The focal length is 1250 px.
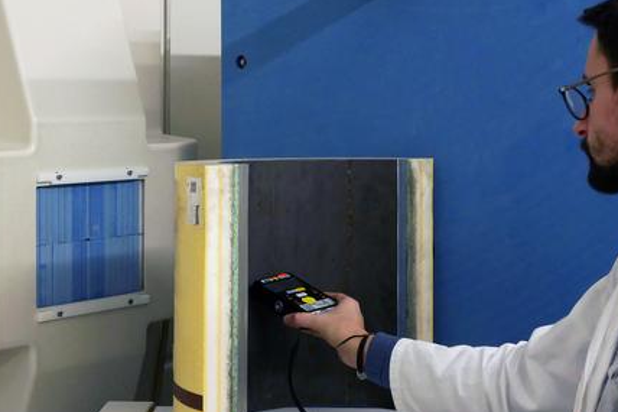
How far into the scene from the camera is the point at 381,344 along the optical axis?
1.73 meters

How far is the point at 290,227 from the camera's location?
1.78 metres

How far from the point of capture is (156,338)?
7.11 ft

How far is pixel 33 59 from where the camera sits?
188 centimetres

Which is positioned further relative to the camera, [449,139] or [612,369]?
[449,139]

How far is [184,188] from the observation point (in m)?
1.63

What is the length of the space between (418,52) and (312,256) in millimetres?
355

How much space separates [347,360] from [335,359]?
4.9 inches

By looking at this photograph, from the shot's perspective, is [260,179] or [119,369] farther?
[119,369]

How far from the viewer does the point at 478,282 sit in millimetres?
1881

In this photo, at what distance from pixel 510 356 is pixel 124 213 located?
692 mm

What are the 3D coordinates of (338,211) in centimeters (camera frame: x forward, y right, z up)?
(184, 4, -1)

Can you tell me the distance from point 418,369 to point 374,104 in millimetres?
452

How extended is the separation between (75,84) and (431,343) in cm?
68

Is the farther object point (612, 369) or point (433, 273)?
point (433, 273)

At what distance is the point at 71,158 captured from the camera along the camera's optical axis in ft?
6.28

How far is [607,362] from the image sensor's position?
4.89 ft

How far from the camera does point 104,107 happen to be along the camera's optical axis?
1996 millimetres

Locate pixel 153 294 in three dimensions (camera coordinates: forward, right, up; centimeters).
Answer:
(211, -26, -15)

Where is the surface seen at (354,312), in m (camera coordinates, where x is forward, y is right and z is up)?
(1.77, 0.06, -0.15)

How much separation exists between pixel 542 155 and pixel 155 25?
29.4 inches
